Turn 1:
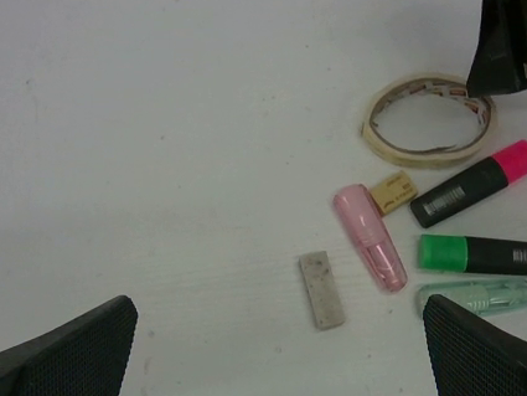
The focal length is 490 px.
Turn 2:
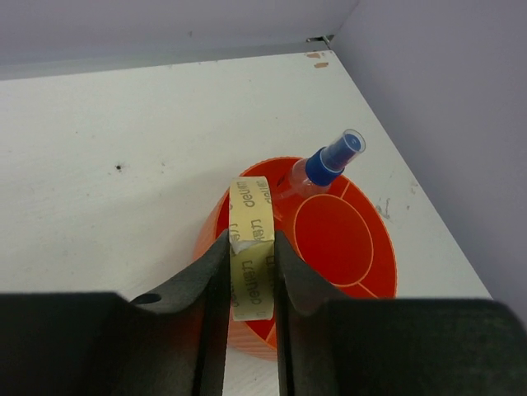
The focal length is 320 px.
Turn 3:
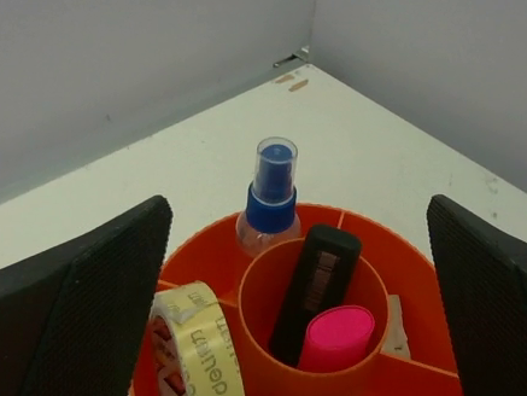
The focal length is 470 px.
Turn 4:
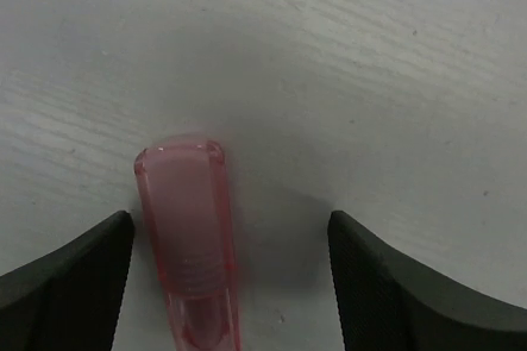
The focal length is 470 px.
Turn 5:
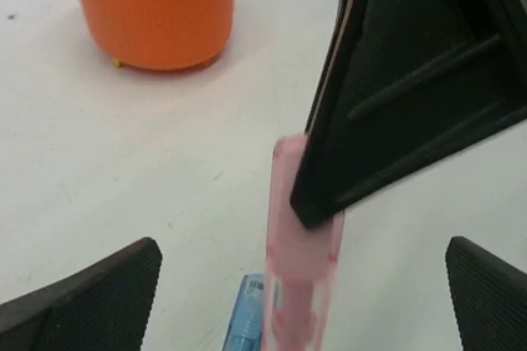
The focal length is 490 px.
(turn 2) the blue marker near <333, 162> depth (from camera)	20.4 centimetres
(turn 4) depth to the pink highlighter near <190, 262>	14.4 centimetres
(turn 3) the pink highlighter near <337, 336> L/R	Right
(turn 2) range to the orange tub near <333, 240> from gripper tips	10.1 centimetres
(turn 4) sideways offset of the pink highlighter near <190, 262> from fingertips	Left 1.1 centimetres
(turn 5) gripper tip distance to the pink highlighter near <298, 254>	0.8 centimetres
